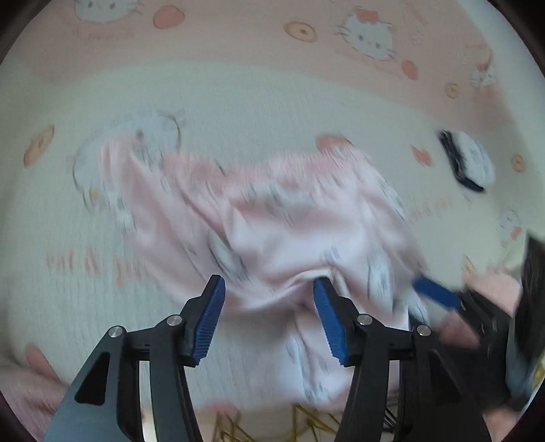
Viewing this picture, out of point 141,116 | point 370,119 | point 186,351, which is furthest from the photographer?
point 370,119

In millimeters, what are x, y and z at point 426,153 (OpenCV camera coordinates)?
(335, -159, 338)

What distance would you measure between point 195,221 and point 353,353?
6.07 inches

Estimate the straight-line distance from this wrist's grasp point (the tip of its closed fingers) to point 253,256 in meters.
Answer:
0.04

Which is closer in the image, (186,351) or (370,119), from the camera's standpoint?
(186,351)

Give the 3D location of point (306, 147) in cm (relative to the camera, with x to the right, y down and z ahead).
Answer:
(4.6, -10.5, 25.7)

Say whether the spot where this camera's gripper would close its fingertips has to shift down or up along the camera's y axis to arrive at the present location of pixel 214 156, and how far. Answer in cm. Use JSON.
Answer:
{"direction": "up", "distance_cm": 11.5}

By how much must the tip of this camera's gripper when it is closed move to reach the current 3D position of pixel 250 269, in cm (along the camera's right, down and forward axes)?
(-1.6, -0.2, 3.1)

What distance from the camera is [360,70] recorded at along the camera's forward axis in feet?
1.19

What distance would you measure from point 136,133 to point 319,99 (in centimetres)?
28.1

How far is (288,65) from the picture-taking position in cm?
30.4

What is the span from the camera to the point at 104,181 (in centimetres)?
18.0

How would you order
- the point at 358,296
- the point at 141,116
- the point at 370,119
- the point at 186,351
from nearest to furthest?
the point at 186,351 < the point at 358,296 < the point at 141,116 < the point at 370,119

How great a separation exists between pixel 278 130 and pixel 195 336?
25.3cm

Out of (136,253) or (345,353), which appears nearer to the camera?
(345,353)

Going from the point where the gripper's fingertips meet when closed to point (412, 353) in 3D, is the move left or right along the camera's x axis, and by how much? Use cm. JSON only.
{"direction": "right", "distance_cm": 5.7}

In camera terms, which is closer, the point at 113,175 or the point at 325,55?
the point at 113,175

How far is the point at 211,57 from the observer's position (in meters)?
0.27

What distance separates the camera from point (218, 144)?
22.8 cm

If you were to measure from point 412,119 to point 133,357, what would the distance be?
0.59m

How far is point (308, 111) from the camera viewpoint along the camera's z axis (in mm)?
279

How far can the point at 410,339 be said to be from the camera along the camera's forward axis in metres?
0.07

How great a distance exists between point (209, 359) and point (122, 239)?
0.15m

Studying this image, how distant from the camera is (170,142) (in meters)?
0.21

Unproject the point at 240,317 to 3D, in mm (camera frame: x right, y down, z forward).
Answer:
(-28, 83, 181)

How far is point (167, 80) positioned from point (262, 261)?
30.4 cm

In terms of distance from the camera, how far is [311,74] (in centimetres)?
31.2
